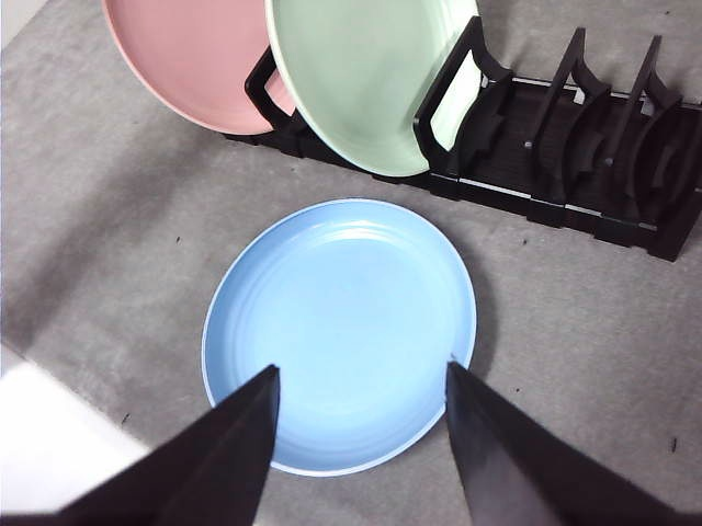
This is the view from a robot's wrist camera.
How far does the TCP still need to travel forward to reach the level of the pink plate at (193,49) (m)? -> 0.356 m
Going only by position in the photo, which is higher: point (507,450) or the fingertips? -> The fingertips
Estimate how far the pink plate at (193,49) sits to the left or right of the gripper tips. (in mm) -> Left 141 mm
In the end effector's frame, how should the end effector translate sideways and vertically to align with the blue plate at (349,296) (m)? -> Left 0.008 m, then down 0.087 m
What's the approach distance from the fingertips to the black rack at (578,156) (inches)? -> 10.1 in
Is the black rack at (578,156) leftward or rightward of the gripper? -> Right
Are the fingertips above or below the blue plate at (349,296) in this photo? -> Below
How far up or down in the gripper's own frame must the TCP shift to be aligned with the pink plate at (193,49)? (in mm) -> Up 87 mm
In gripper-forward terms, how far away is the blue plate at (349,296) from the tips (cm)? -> 23.3 cm
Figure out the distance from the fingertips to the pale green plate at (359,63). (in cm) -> 29.4 cm
